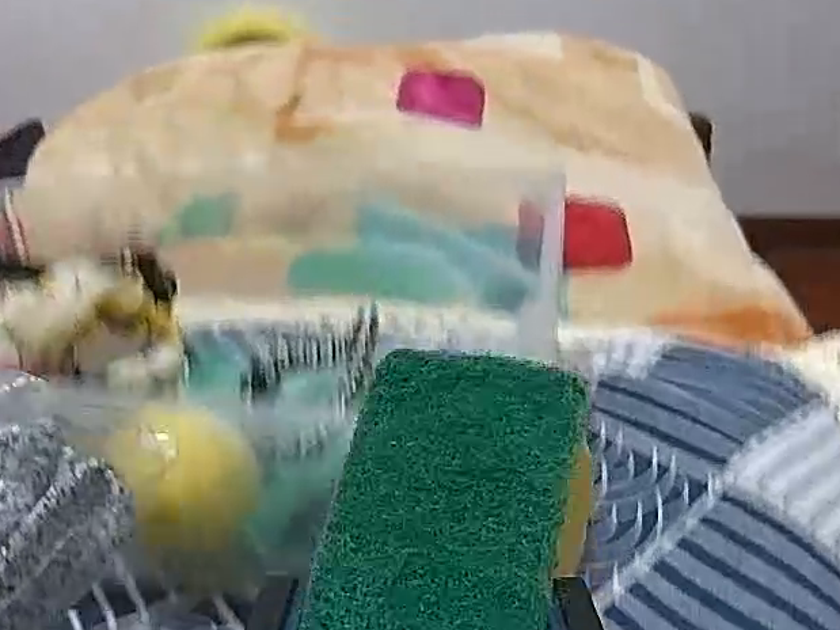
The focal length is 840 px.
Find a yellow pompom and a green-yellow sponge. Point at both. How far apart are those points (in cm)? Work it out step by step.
Yellow pompom: at (186, 466), depth ≈ 20.4 cm
Green-yellow sponge: at (428, 595), depth ≈ 9.9 cm
Offset in the image plane ≈ 5.9 cm
Depth offset = 20.4 - 9.9 = 10.5 cm
Total distance = sqrt(offset in the image plane^2 + depth offset^2) = sqrt(5.9^2 + 10.5^2) = 12.0 cm
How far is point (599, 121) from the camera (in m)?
0.77
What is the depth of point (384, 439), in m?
0.11
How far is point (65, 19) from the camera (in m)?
1.44
